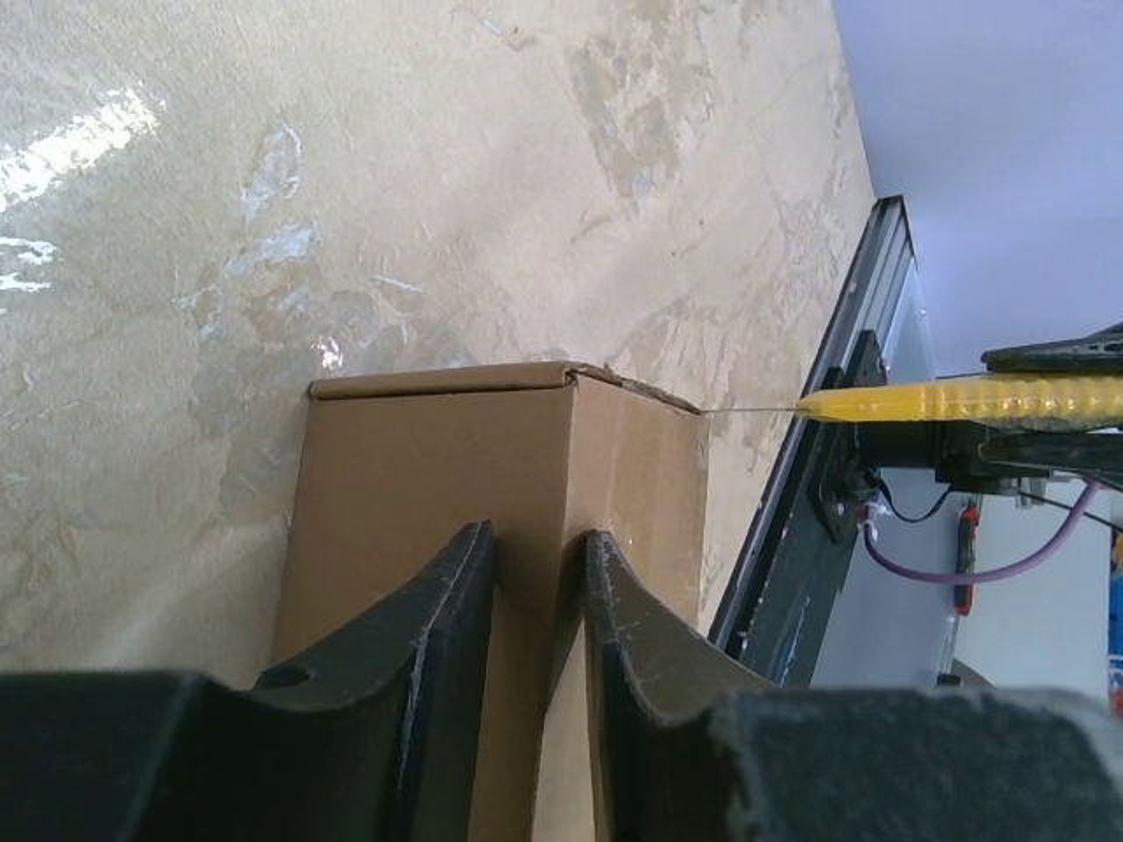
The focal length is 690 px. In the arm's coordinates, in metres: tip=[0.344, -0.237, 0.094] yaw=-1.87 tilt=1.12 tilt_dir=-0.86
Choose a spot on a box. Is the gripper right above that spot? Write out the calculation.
Box: pixel (558, 451)
Spot straight below the gripper: (534, 539)
Offset right in the image ≈ -0.001 m
Offset up in the image ≈ 0.018 m
Image right, in the arm's axes = (cos(yaw), sin(yaw)) = (cos(-1.87), sin(-1.87)) = (-0.295, -0.956)
Image up, in the arm's axes = (-sin(yaw), cos(yaw)) = (0.956, -0.295)
Move = offset right × image right + offset up × image up = -0.001 × (-0.295, -0.956) + 0.018 × (0.956, -0.295) = (0.018, -0.004) m
Target = tip + move = (0.344, -0.237) + (0.018, -0.004) = (0.362, -0.241) m
Length of the move = √(0.018² + (-0.004)²) = 0.018 m
Lined up (within 0.02 m)? 0.018 < 0.02, so yes
